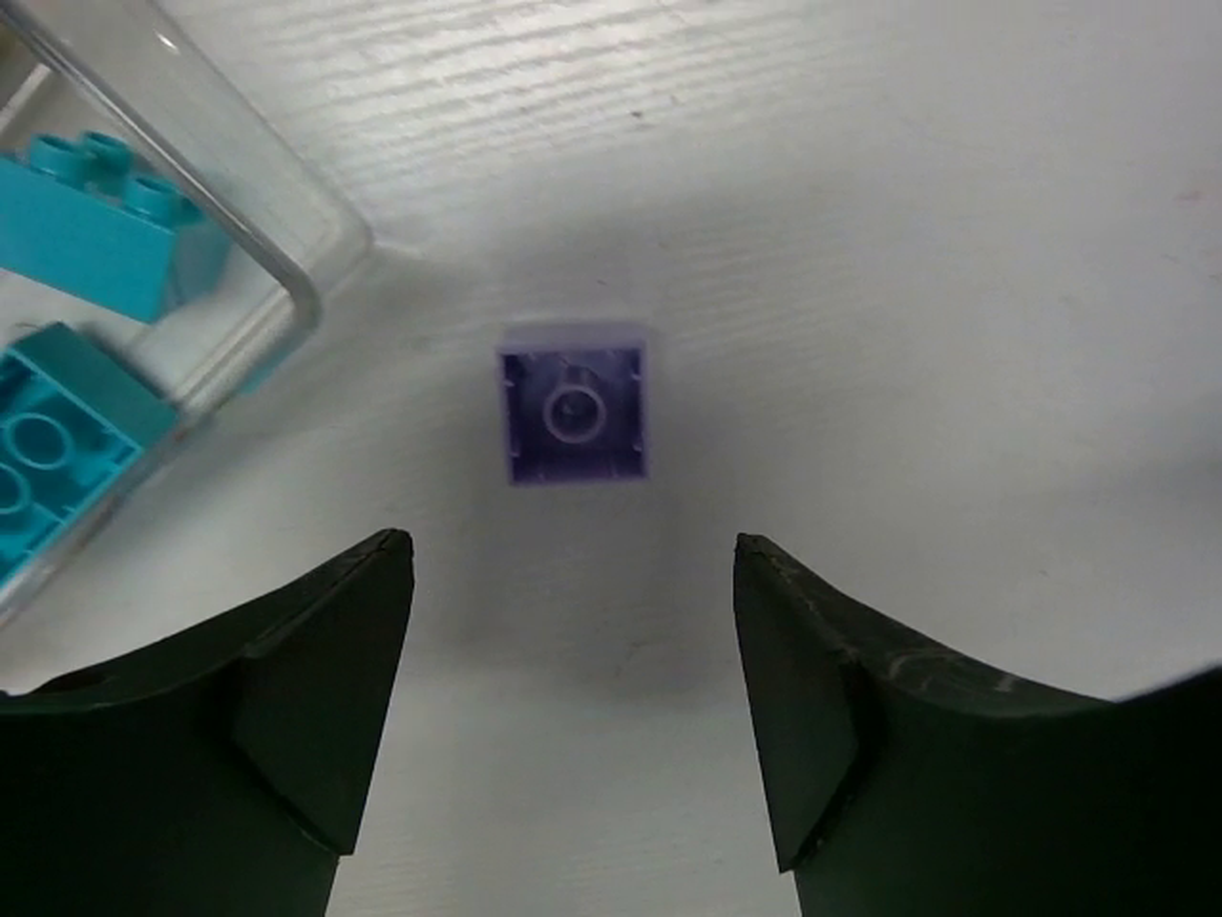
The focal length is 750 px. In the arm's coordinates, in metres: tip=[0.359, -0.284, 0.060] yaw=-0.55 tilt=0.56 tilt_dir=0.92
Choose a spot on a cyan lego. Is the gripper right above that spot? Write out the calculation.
Cyan lego: at (96, 228)
Going straight down, the gripper lands at: (566, 473)
Gap right in the picture ≈ -0.083 m
Gap up in the picture ≈ 0.061 m
Picture right, in the arm's axes = (cos(yaw), sin(yaw)) = (cos(-0.55), sin(-0.55)) = (0.853, -0.523)
Picture up, in the arm's axes = (-sin(yaw), cos(yaw)) = (0.523, 0.853)
Move = gap right × picture right + gap up × picture up = -0.083 × (0.853, -0.523) + 0.061 × (0.523, 0.853) = (-0.039, 0.095) m
New position = tip + move = (0.359, -0.284) + (-0.039, 0.095) = (0.320, -0.189) m
Length of the move = √((-0.039)² + 0.095²) = 0.103 m
Lined up (within 0.02 m)? 0.103 ≥ 0.02, so no
